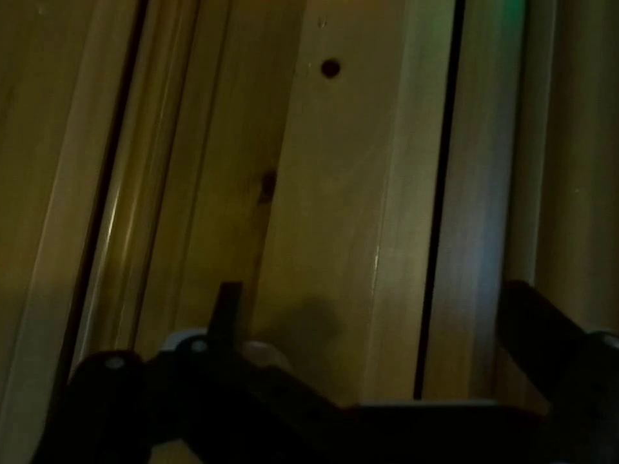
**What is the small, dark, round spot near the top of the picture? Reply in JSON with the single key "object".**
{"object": "wood knot"}

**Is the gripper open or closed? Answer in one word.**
Open

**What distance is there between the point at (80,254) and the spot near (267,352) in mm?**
Somewhere around 121mm.

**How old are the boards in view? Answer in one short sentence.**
I can't tell their age from the photo.

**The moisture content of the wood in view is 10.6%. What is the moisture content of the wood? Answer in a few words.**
10.6% moisture content

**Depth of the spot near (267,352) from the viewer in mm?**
I'd say 229mm.

